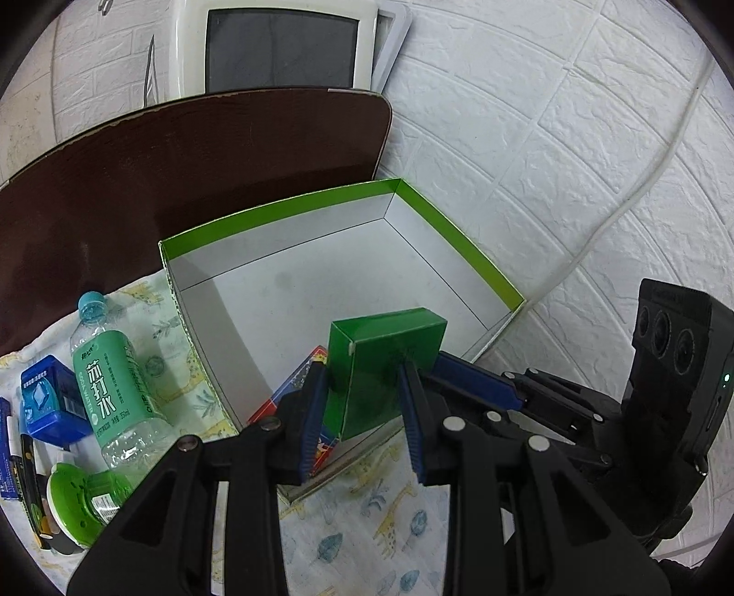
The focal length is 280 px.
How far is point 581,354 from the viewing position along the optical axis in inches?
9.04

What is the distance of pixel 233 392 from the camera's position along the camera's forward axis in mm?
195

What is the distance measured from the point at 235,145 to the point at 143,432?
215 mm

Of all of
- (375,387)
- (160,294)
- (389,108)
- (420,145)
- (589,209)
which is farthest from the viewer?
(420,145)

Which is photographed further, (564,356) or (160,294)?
(564,356)

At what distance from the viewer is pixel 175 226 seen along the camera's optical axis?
0.635 ft

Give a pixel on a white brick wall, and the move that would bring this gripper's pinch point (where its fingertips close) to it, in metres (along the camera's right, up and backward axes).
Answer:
[574,138], offset (0.175, 0.172, -0.029)

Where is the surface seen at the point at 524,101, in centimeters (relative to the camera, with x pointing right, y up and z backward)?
(14.0, 17.9, -17.5)

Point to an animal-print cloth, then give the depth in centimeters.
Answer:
[367,504], 17.3 centimeters

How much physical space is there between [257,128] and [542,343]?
0.35m

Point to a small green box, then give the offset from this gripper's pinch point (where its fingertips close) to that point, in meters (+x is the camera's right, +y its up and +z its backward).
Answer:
(383, 362), offset (0.007, 0.008, 0.013)

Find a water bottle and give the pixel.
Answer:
(115, 390)

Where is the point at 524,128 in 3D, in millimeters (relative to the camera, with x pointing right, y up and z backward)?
(141, 156, -190)

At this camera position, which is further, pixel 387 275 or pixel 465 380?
pixel 387 275

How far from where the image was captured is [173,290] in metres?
0.16

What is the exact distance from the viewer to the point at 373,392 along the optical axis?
0.12m

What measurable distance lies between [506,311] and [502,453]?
244 millimetres

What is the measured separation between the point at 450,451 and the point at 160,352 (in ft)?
0.77

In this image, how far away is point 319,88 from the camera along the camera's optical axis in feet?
0.60

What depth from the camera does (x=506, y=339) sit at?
0.30 m

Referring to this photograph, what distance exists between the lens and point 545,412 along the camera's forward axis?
0.411 ft
